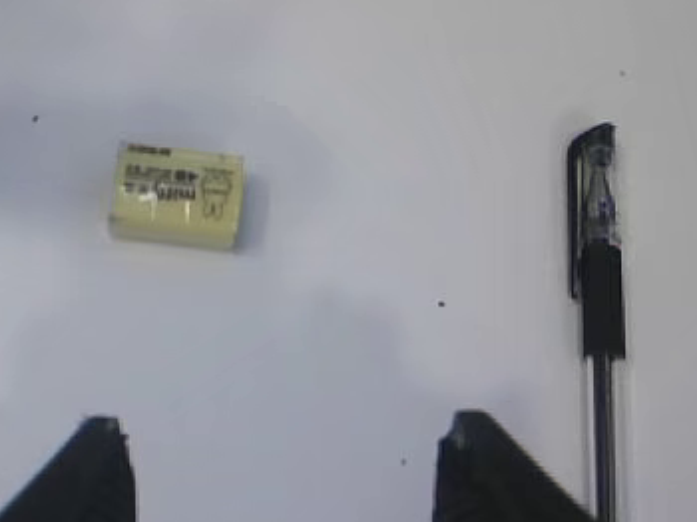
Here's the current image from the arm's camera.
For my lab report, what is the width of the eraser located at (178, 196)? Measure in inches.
1.2
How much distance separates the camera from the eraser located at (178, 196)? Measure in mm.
242
